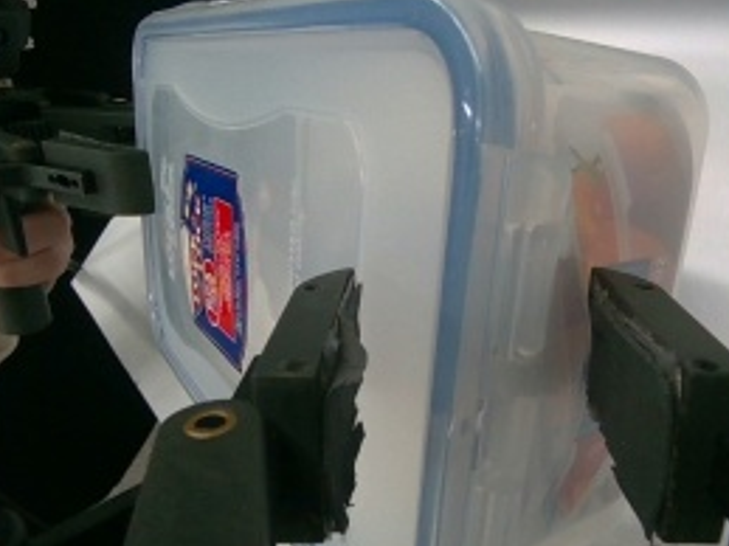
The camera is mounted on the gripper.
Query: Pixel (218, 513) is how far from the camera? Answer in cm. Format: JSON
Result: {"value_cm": 5.5}
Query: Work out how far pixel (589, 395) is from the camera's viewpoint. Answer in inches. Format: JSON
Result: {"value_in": 3.7}
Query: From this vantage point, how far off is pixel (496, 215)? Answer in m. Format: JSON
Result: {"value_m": 0.079}
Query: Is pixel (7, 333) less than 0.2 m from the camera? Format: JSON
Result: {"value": false}
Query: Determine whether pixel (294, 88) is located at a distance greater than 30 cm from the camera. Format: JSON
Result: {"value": false}
